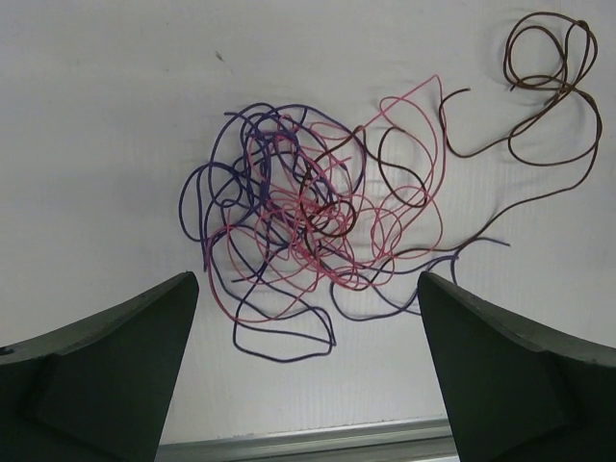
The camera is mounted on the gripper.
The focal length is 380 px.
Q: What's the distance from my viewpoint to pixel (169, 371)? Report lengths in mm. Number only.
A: 122
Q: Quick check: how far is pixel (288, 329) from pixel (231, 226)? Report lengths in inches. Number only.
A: 3.4
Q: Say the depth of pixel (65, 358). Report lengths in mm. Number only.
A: 72
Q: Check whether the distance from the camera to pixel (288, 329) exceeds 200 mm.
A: yes
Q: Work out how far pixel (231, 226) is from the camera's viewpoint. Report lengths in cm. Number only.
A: 25.6
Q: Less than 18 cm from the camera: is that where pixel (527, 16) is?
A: no
